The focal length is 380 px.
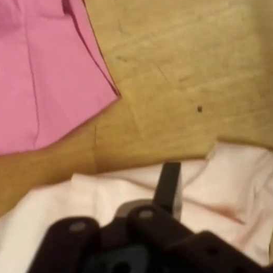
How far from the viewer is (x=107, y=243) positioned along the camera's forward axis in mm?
115

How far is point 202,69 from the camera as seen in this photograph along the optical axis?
270 millimetres

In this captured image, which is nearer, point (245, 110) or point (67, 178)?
point (245, 110)

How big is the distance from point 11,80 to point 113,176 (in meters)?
0.116

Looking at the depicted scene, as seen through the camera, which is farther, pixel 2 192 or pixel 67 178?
pixel 2 192

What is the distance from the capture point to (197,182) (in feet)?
0.896

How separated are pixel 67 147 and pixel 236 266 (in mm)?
268

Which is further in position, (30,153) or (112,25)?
(30,153)

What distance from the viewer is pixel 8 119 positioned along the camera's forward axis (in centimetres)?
34.6

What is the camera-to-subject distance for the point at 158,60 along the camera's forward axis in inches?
11.10

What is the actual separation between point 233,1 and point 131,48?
8.4cm

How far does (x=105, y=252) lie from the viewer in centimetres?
11.3

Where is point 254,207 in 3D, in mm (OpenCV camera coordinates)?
(84, 52, 267)

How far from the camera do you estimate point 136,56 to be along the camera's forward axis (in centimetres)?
28.8

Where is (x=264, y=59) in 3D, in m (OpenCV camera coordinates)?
(0.086, -0.053, 0.249)

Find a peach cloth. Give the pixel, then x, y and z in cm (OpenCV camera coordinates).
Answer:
(237, 184), at (7.2, 3.5, 26.8)

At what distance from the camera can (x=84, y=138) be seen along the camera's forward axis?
1.083ft

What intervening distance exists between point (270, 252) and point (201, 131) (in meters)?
0.111
